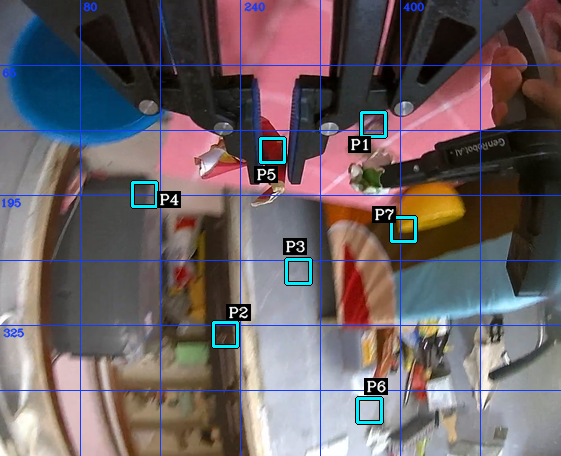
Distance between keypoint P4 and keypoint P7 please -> About 106.8 cm
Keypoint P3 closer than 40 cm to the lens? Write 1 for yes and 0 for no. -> 0
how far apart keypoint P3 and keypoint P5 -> About 68.6 cm
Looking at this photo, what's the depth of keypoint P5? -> About 11.6 cm
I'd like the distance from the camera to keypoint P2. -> About 136.0 cm
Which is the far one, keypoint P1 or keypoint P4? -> Keypoint P4
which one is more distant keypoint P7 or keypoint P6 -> Keypoint P6
